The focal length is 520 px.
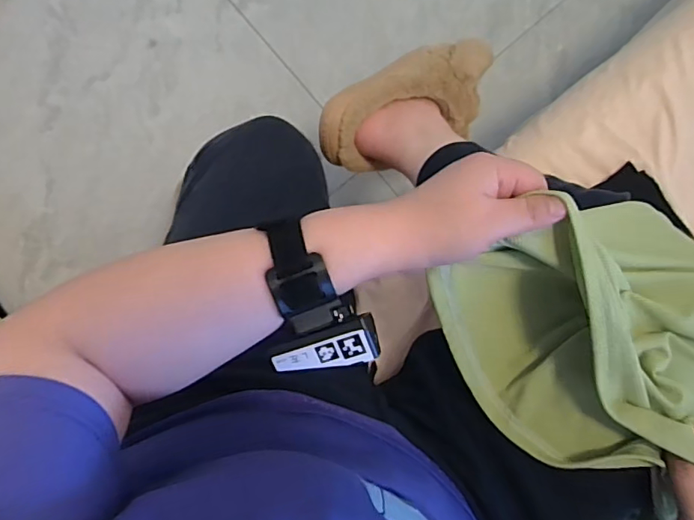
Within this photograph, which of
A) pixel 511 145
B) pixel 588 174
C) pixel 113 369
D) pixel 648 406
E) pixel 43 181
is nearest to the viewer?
pixel 113 369

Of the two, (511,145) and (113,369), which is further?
(511,145)

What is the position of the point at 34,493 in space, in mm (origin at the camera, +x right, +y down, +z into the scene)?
(-121, 91, 212)

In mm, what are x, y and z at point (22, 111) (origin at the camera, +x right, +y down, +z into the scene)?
(-606, -278, 1029)

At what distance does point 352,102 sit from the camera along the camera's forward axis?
25.51 inches

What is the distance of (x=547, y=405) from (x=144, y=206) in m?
0.86

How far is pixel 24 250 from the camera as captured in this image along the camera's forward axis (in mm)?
998

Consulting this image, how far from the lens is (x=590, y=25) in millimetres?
1112

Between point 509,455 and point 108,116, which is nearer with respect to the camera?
point 509,455

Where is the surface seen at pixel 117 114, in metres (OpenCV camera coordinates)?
(-0.439, -0.280, 1.042)

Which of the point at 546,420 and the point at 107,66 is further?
the point at 107,66

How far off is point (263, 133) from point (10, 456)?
42.0 cm

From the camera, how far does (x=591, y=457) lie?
1.324 feet

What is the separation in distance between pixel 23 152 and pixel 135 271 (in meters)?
0.89

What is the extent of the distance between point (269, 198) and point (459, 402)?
0.26 metres

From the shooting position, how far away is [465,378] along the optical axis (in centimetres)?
42.7

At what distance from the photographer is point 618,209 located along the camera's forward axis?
19.48 inches

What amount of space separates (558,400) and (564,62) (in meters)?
0.94

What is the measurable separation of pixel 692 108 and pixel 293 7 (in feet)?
2.55

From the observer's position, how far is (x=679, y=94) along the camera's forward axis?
61.4cm

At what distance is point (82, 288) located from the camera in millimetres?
296

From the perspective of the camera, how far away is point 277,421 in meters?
0.39

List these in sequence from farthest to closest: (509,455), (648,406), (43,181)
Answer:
(43,181) → (509,455) → (648,406)
